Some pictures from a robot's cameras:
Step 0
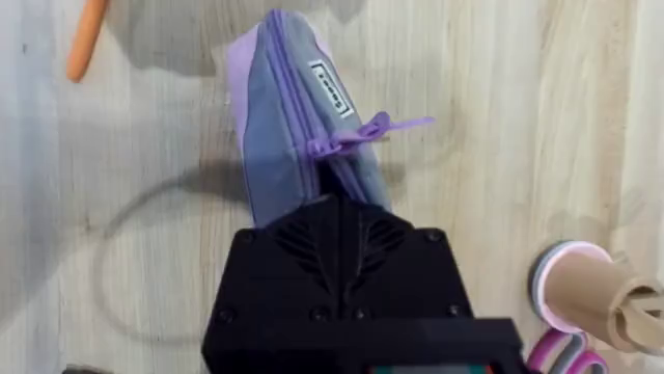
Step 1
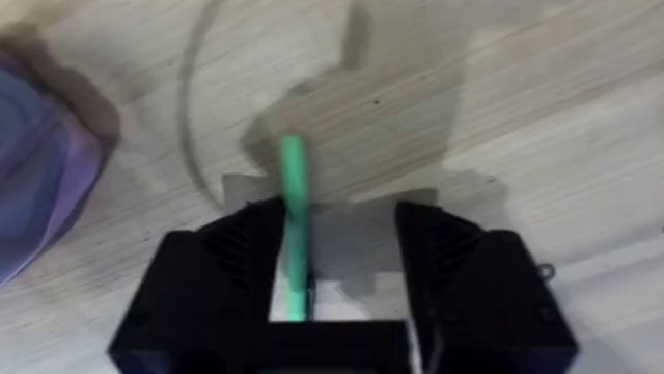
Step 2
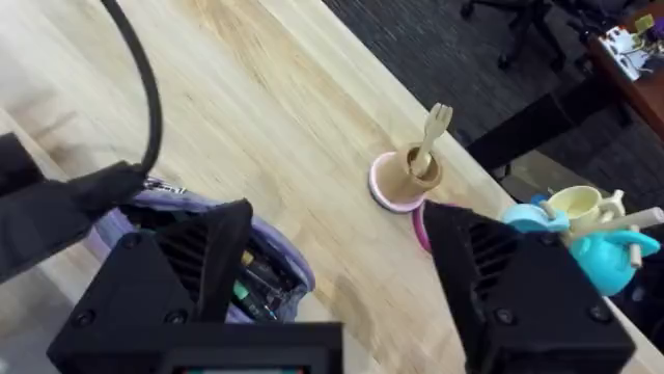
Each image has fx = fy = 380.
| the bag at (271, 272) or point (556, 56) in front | The bag at (271, 272) |
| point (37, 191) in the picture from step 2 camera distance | 6 in |
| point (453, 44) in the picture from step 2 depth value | 76 in |
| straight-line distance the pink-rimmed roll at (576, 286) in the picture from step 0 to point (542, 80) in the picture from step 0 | 7 in |
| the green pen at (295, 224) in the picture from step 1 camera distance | 8 in |
